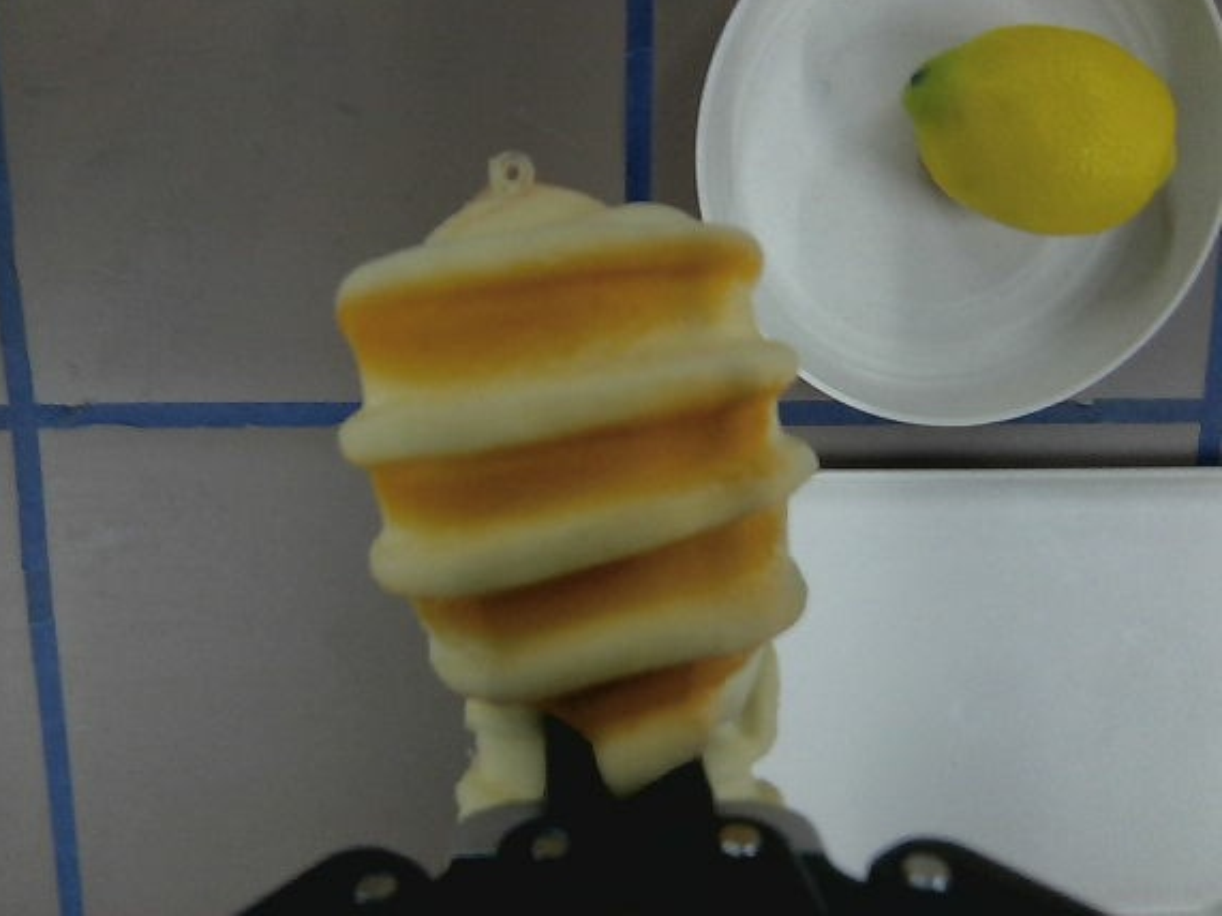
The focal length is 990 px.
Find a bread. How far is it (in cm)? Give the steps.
Position in the image: (568, 439)
Opposite edges: (558, 189), (602, 774)
Span in pixels = √((602 − 558)² + (774 − 189)²) = 587 px
Actual span ≈ 7.8 cm
Depth = focal length × actual span ÷ span in pixels = 990 × 7.8 ÷ 587 = 13.2 cm
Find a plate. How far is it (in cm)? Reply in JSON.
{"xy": [925, 315], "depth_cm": 38.1}
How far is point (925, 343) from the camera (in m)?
0.383
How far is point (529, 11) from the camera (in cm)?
35.7
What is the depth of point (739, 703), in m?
0.136
